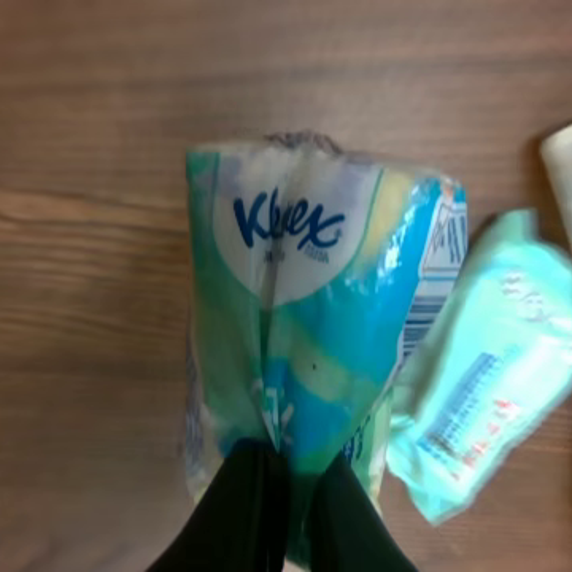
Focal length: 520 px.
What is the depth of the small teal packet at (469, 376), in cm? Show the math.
Actual size ≈ 11.9 cm
Edges: (389, 467), (571, 263)
Size in the image = √((571 − 389)² + (467 − 263)²) = 273 px
Depth = focal length × actual size ÷ size in the image = 520 × 11.9 ÷ 273 = 22.7 cm
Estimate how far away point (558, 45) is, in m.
0.224
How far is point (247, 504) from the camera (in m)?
0.070
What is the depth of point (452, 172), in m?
0.229
